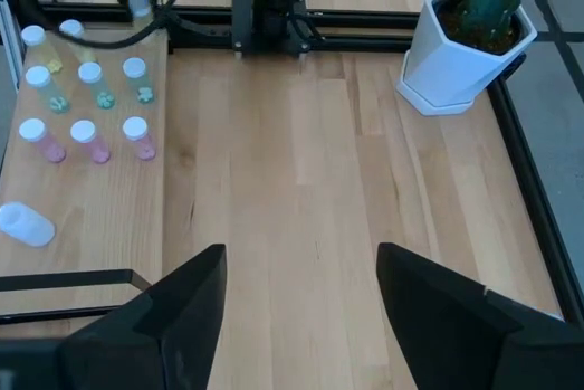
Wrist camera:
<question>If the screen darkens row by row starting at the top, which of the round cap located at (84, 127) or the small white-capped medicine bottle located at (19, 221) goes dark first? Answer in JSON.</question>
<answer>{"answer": "the round cap"}</answer>
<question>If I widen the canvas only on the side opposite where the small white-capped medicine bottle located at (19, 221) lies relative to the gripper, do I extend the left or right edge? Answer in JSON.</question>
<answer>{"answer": "right"}</answer>
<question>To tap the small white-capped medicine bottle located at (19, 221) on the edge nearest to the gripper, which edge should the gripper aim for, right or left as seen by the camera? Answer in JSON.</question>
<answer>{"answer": "right"}</answer>
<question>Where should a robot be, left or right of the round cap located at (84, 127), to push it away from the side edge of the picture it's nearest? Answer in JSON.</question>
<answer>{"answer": "left"}</answer>
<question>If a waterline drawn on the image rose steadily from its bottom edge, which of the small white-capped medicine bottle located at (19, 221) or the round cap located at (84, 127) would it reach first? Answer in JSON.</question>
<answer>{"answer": "the small white-capped medicine bottle"}</answer>
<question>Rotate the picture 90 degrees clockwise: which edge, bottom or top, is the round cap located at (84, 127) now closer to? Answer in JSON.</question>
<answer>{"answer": "top"}</answer>
